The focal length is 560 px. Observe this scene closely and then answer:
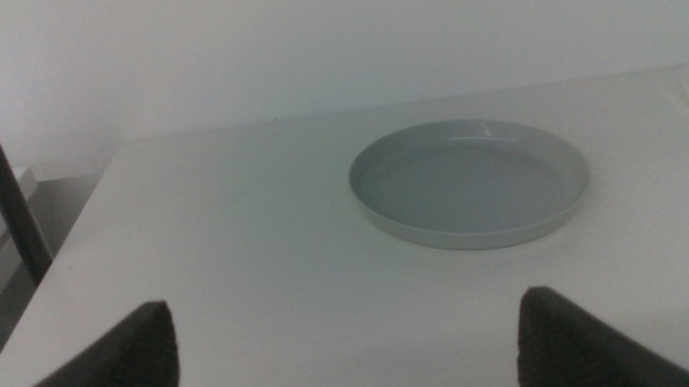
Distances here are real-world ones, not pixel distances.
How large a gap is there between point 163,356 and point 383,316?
0.257m

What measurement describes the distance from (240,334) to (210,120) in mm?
340

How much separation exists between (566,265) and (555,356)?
0.296 metres

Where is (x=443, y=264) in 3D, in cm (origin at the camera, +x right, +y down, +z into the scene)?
(6.8, 4.9, 39.2)

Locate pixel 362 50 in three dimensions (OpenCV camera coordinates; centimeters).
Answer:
(1.9, -15.4, 60.8)

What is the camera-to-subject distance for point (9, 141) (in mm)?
629

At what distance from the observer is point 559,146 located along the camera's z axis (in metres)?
0.491

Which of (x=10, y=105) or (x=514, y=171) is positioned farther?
(x=10, y=105)

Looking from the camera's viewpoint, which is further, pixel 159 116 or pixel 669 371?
pixel 159 116

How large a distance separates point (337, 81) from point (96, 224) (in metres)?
0.290

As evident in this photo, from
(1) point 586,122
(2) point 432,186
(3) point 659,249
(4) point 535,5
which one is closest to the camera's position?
(3) point 659,249

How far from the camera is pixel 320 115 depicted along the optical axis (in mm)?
642

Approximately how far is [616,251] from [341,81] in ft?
1.128

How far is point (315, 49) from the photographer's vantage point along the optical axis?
0.603m

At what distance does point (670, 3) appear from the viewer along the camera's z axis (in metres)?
0.609

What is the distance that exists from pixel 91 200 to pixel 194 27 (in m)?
0.204

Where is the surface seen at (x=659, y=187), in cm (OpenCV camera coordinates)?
(24.6, -0.5, 44.7)

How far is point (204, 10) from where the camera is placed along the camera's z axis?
57.4 cm

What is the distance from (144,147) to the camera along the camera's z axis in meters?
0.626

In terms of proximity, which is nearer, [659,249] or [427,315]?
[427,315]

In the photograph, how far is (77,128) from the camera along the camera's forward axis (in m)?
0.628

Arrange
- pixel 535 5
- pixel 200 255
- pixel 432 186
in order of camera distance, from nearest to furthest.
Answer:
pixel 200 255, pixel 432 186, pixel 535 5

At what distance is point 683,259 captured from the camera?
0.369 m
